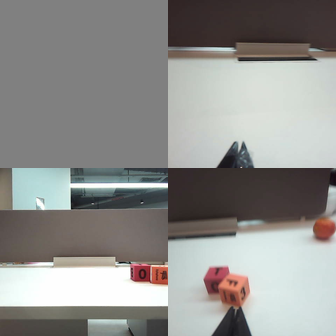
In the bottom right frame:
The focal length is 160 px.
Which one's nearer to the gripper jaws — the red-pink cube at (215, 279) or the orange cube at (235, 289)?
the orange cube

